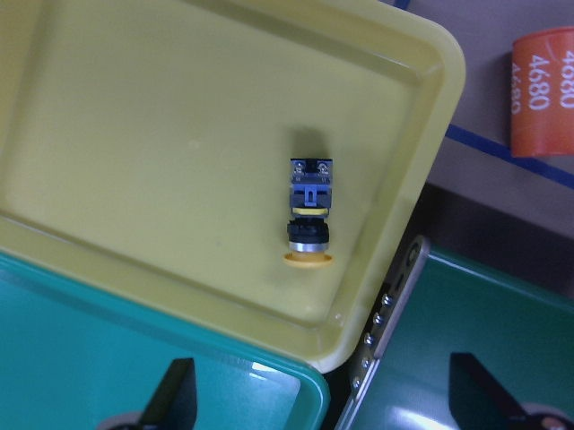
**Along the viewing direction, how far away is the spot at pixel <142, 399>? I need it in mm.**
339 millimetres

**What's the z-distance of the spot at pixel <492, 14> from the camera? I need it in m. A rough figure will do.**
0.29 metres

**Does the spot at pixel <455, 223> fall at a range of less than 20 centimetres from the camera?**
No

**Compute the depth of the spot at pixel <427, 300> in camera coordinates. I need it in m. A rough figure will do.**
0.26 metres

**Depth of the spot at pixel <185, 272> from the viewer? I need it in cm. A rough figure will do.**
33 centimetres

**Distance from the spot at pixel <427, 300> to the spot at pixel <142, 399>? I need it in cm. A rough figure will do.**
24 centimetres

